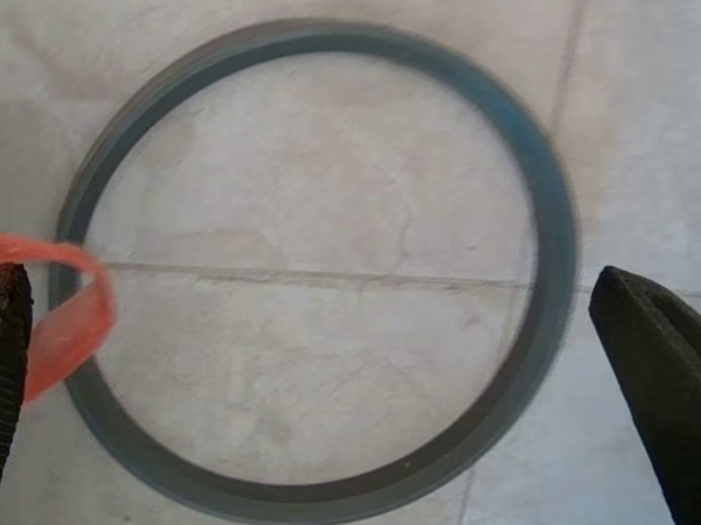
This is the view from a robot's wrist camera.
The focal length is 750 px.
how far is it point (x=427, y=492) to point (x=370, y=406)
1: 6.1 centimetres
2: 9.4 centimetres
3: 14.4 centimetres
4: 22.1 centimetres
1
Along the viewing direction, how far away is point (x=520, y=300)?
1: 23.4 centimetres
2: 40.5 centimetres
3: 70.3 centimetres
2
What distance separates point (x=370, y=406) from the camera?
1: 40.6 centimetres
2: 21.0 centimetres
1
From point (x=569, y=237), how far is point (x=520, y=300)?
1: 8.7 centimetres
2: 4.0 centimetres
2
